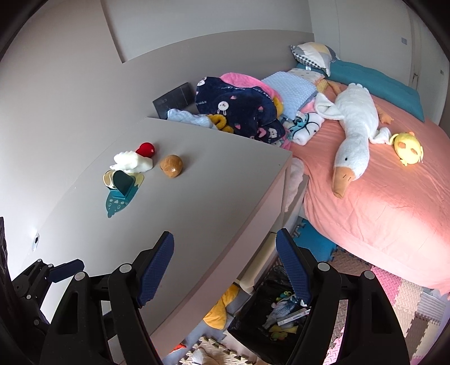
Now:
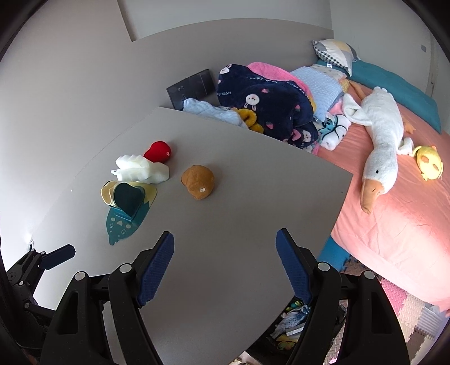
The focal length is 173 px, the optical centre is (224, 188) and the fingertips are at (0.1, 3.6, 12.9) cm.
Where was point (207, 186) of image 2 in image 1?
[177, 167]
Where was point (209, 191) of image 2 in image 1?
[178, 171]
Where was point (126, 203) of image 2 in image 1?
[122, 185]
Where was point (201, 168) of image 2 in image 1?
[173, 156]
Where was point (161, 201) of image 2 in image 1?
[146, 183]
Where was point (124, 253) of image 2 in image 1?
[118, 221]
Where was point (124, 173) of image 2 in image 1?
[120, 165]
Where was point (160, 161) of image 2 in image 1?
[147, 156]
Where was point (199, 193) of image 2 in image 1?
[171, 172]
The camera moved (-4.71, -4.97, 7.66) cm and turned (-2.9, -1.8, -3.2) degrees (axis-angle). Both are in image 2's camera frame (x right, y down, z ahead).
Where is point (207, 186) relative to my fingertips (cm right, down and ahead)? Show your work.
Same point in image 1: (177, 167)
Lens distortion: small
Without the rotation = (177, 167) rotated by (2.9, 1.8, 3.2) degrees = (184, 156)
Disparity in y = 156 - 186 = -30 px
Pixels from centre = 156 - 188 = -32 px
Depth = (focal length · move down - pixels from centre · move ahead) / disparity = (173 · (-4.97) - (-32) · 7.66) / (-30) = (-859.81 - (-245.12)) / (-30) = -614.69 / (-30) = 20.5 cm
Right of the camera = (x - centre x) · depth / focal length = (207 - 224) · 20.5 / 173 = -2.0 cm
Down from the camera = (y - centre y) · depth / focal length = (186 - 188) · 20.5 / 173 = -0.2 cm
From the fingertips = (right, down, depth) - fingertips = (-2.0, -0.2, 20.5) - (0.1, 3.6, 12.9) = (-2.1, -3.8, 7.6) cm
Would closing now pinch that exact spot? no
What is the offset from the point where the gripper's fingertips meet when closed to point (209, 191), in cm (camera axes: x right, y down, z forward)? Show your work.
Same point in image 1: (178, 171)
Lens distortion: small
Without the rotation = (178, 171) rotated by (2.9, 1.8, 3.2) degrees = (185, 160)
Disparity in y = 160 - 191 = -31 px
Pixels from centre = 160 - 188 = -28 px
Depth = (focal length · move down - pixels from centre · move ahead) / disparity = (173 · (-4.97) - (-28) · 7.66) / (-31) = (-859.81 - (-214.48)) / (-31) = -645.33 / (-31) = 20.8 cm
Right of the camera = (x - centre x) · depth / focal length = (209 - 224) · 20.8 / 173 = -1.8 cm
Down from the camera = (y - centre y) · depth / focal length = (191 - 188) · 20.8 / 173 = 0.4 cm
From the fingertips = (right, down, depth) - fingertips = (-1.8, 0.4, 20.8) - (0.1, 3.6, 12.9) = (-1.9, -3.2, 7.9) cm
Would closing now pinch that exact spot? no
